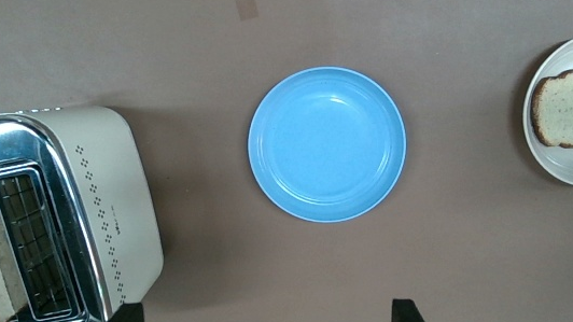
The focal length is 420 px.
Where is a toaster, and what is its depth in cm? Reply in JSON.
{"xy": [55, 173], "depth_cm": 36.9}
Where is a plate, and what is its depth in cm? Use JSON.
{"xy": [326, 134], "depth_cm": 54.1}
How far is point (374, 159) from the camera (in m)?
0.545
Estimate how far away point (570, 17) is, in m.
0.527
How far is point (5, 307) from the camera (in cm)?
37.3
